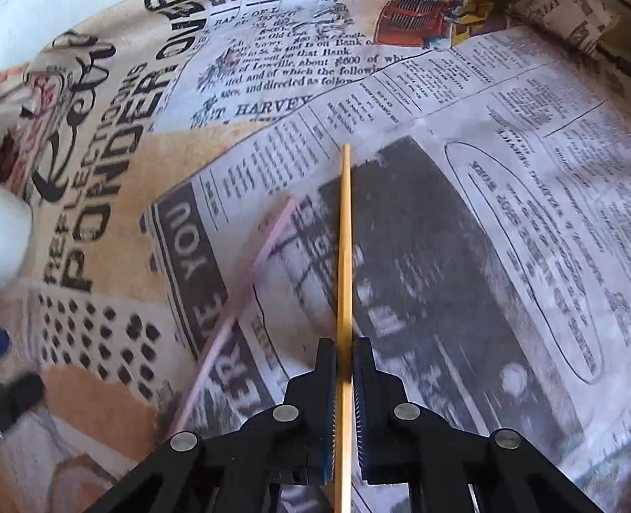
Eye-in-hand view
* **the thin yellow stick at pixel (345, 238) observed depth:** 13.4 centimetres.
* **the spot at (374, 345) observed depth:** 12.2 centimetres.
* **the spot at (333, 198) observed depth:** 14.6 centimetres.
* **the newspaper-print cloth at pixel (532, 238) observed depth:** 12.1 centimetres.
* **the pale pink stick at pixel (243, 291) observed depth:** 14.1 centimetres.
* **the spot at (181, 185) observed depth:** 16.9 centimetres.
